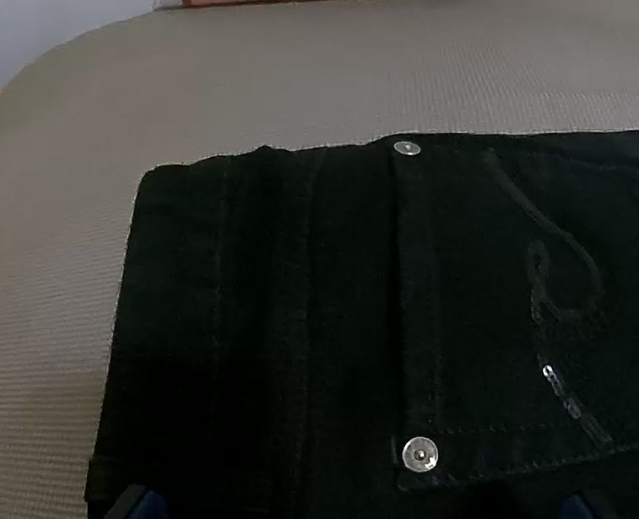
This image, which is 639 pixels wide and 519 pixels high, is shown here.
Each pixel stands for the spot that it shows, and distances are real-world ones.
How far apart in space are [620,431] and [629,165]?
109 mm

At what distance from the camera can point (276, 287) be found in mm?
160

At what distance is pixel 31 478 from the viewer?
0.575 feet

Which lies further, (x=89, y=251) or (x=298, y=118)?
(x=298, y=118)

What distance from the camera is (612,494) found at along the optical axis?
0.114m

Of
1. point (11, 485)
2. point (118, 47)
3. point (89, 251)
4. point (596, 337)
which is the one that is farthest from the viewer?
point (118, 47)

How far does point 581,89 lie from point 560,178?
137mm

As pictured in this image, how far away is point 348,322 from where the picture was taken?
15.0 centimetres

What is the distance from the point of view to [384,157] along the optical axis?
186mm

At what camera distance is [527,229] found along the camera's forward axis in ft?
0.527

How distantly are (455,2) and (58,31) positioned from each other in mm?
554

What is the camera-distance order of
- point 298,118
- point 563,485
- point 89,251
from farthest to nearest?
point 298,118 > point 89,251 > point 563,485

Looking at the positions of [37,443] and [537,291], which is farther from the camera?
[37,443]

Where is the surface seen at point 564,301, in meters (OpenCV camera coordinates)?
(0.074, 0.011, 0.145)

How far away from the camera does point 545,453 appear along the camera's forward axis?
0.123 m

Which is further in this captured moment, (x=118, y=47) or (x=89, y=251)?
(x=118, y=47)

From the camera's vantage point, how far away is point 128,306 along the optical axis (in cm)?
16.4

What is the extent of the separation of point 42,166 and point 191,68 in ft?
0.440

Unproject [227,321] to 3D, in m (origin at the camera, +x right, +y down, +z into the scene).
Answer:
(-0.028, 0.018, 0.156)

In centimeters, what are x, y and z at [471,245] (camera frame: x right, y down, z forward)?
(4.7, -0.5, 15.8)

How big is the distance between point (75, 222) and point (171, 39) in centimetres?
24.4

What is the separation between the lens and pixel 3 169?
1.168 feet

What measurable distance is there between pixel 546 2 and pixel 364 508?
0.394 meters
